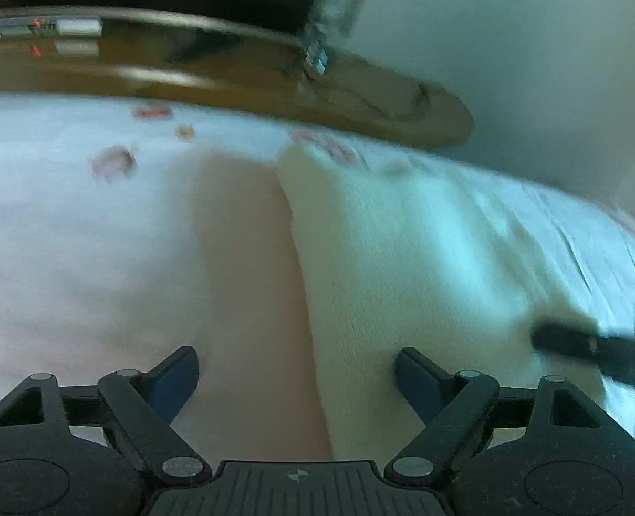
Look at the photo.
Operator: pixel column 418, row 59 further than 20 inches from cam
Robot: yes
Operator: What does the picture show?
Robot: A dark gripper is held over pale fabric, with a cream cloth on a light sheet that has small reddish marks, and a glossy brown wooden piece behind.
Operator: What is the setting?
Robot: It looks like a bed or similar surface covered with pale fabric, next to a plain wall.
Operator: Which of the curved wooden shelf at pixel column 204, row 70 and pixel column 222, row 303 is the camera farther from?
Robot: curved wooden shelf at pixel column 204, row 70
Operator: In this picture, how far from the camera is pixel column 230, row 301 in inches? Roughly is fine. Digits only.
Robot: 7
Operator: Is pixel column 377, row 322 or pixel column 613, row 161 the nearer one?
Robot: pixel column 377, row 322
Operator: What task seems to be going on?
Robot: It looks like the cream cloth is being handled, perhaps folded or straightened, though the exact task isn't clear.
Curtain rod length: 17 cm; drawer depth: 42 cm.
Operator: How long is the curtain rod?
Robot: The curtain rod is 17 cm long.
